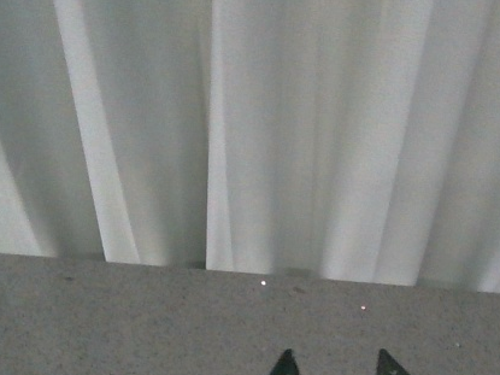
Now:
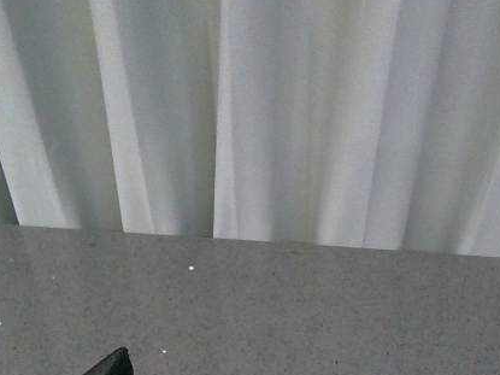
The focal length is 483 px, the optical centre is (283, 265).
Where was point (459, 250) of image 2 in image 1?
[481, 286]
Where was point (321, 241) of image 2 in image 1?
[326, 275]
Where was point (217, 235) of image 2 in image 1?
[210, 267]
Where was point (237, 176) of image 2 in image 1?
[233, 207]
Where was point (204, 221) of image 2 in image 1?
[195, 254]
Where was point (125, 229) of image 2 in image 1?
[107, 259]
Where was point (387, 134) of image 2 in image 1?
[406, 163]
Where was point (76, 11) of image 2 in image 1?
[41, 15]
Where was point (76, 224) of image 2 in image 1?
[52, 253]
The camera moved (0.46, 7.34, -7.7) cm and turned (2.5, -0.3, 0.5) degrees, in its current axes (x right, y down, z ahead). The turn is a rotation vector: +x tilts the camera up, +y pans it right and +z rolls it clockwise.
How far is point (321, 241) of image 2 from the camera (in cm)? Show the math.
Same point in image 1: (326, 275)
Lens distortion: small
Without the rotation = (326, 275) rotated by (-2.5, 0.3, -0.5) degrees = (329, 296)
Parallax in y = 296 - 241 = 55 px
Pixels from centre = 296 - 265 = 31 px
Depth = (focal length * move down - pixels from centre * move ahead) / parallax = (483 * 7.34 - 31 * (-7.7)) / 55 = (3545.22 - (-238.7)) / 55 = 3783.92 / 55 = 68.8 cm
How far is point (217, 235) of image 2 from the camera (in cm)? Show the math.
Same point in image 1: (210, 267)
Lens distortion: small
Without the rotation = (210, 267) rotated by (-2.5, 0.3, -0.5) degrees = (213, 289)
Parallax in y = 289 - 235 = 54 px
Pixels from centre = 289 - 265 = 24 px
Depth = (focal length * move down - pixels from centre * move ahead) / parallax = (483 * 7.34 - 24 * (-7.7)) / 54 = (3545.22 - (-184.8)) / 54 = 3730.02 / 54 = 69.1 cm
